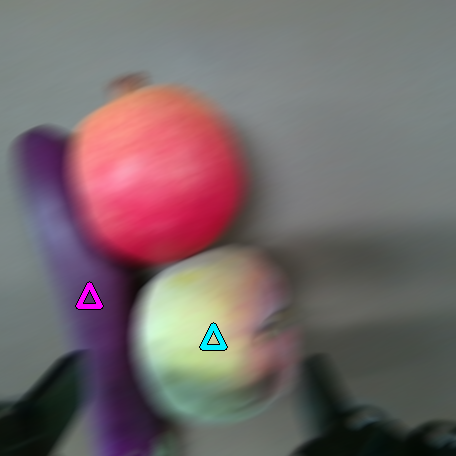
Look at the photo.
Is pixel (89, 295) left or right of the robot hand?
left
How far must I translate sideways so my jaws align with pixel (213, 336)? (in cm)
right 0.8
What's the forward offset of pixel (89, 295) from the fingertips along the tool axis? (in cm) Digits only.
1.6
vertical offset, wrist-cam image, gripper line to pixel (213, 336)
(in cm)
up 2.0
